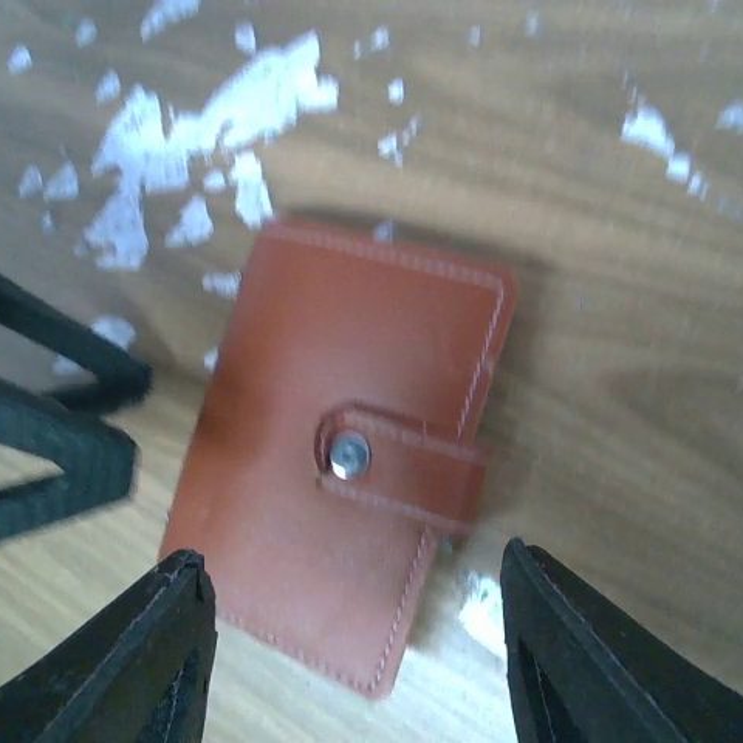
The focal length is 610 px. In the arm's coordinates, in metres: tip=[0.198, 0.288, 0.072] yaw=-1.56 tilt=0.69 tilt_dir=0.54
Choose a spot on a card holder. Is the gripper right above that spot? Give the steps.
Card holder: at (333, 463)
Where the gripper would land: (436, 541)
Offset right in the image ≈ -0.024 m
Offset up in the image ≈ 0.017 m
Image right, in the arm's axes = (cos(yaw), sin(yaw)) = (cos(-1.56), sin(-1.56)) = (0.011, -1.000)
Image up, in the arm's axes = (-sin(yaw), cos(yaw)) = (1.000, 0.011)
Move = offset right × image right + offset up × image up = -0.024 × (0.011, -1.000) + 0.017 × (1.000, 0.011) = (0.017, 0.024) m
New position = tip + move = (0.198, 0.288) + (0.017, 0.024) = (0.215, 0.312) m
Distance to move = √(0.017² + 0.024²) = 0.029 m
Lined up (within 0.02 m)? 0.029 ≥ 0.02, so no
